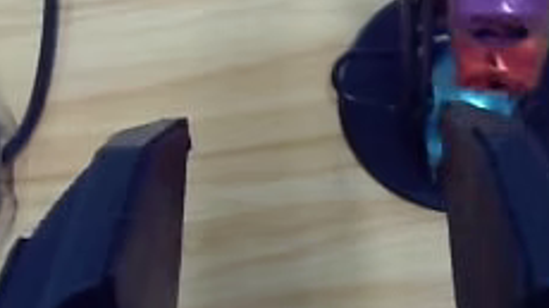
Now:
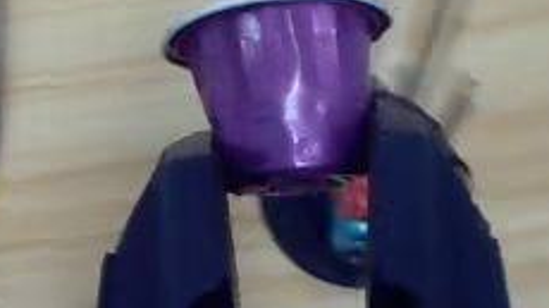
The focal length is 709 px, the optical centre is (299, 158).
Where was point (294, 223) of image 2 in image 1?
[385, 148]
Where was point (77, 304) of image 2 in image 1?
hidden
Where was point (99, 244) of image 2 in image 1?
hidden
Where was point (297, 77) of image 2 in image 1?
moved
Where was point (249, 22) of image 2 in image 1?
moved
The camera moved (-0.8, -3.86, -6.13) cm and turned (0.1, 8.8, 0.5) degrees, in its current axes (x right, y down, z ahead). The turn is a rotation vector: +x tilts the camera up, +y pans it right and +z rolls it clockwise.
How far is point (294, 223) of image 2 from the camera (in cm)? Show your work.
Same point in image 1: (385, 148)
Lens distortion: small
Corrected for the turn = (385, 148) rotated by (-0.1, -8.8, -0.5) degrees = (276, 149)
Parallax in y = 149 - 223 = -74 px
Pixels from centre = 149 - 158 = -9 px
Depth = (focal length * move down - pixels from centre * move ahead) / parallax = (709 * (-3.86) - (-9) * (-6.13)) / (-74) = (-2736.74 - 55.17) / (-74) = -2791.91 / (-74) = 37.7 cm
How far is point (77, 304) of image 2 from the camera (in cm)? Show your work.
Same point in image 1: hidden, so can't triangulate
Depth by eye: about 37.4 cm
